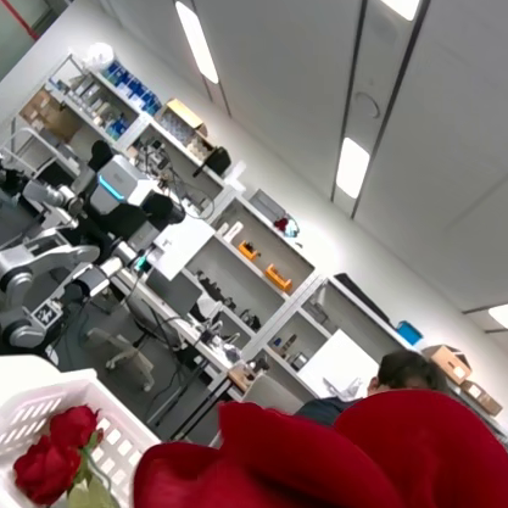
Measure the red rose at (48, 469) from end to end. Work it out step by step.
Actual size: about 7.3 cm
Edges: (28, 449), (67, 489)
Size in the image = sqrt((67 - 28)^2 + (489 - 449)^2) = 56 px
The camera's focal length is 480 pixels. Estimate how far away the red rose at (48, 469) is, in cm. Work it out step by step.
Distance = focal length * actual size / size in the image = 480 * 7.3 / 56 = 62.6 cm
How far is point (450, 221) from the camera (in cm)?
401.5
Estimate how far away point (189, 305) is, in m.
3.066
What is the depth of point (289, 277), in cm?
582.8
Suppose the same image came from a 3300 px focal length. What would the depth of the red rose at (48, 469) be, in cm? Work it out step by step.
Distance = focal length * actual size / size in the image = 3300 * 7.3 / 56 = 430.2 cm
